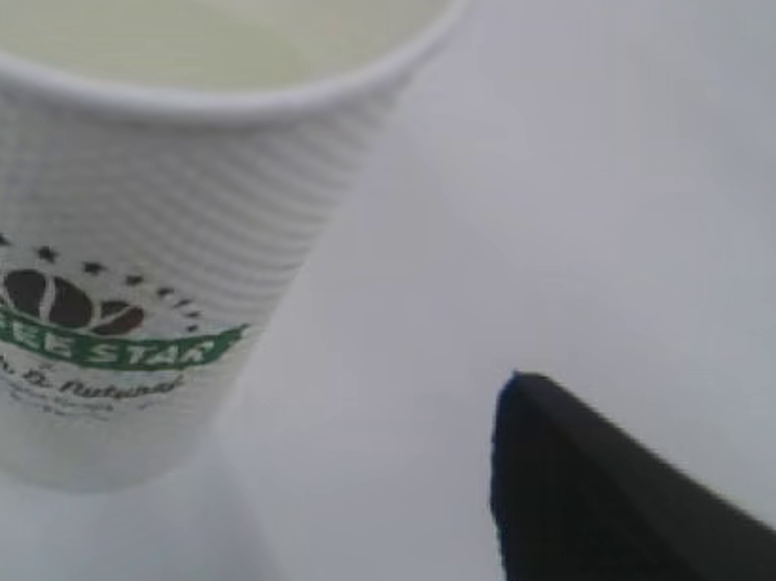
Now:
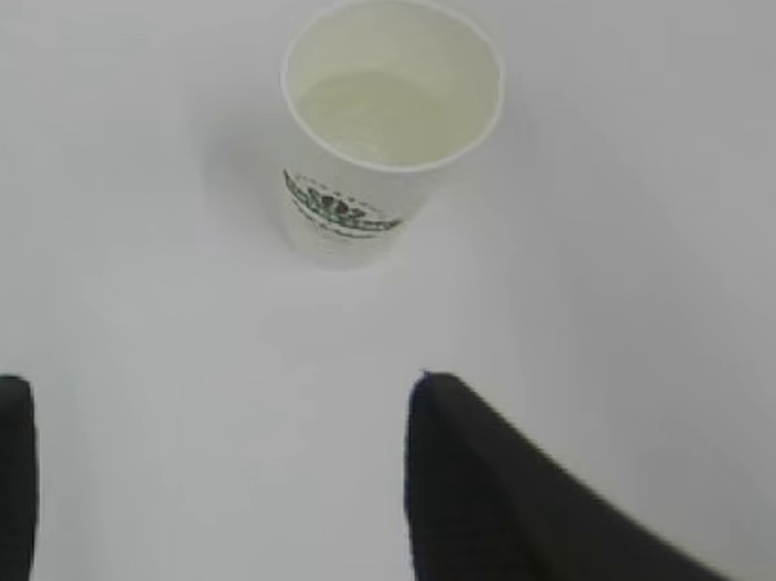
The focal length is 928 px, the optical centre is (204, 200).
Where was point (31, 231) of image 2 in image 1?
out of view
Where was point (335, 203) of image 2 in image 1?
[49, 290]
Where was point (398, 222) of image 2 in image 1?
[234, 335]
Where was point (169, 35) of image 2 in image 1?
out of view
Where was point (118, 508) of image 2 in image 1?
out of view
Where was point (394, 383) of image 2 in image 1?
out of view
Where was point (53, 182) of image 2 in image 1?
out of view
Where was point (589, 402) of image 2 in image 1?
out of view
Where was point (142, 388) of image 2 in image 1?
out of view
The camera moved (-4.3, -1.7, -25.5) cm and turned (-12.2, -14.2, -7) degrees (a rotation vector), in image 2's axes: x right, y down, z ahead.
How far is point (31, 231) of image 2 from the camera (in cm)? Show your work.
Match in image 1: out of view, so can't triangulate
Depth ≈ 45.4 cm
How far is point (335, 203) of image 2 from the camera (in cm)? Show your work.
Match in image 1: (49, 290)
Lens distortion: small
Corrected for the turn = (49, 290) rotated by (12.2, 14.2, 7) degrees = (283, 86)
Parallax in y = 86 − 203 = -117 px
Pixels from centre = 86 − 200 = -114 px
Depth = (focal length × move down − pixels from centre × move ahead) ÷ parallax = (928 × (-1.7) − (-114) × (-25.5)) ÷ (-117) = (-1577.6 − 2907) ÷ (-117) = -4484.6 ÷ (-117) = 38.3 cm
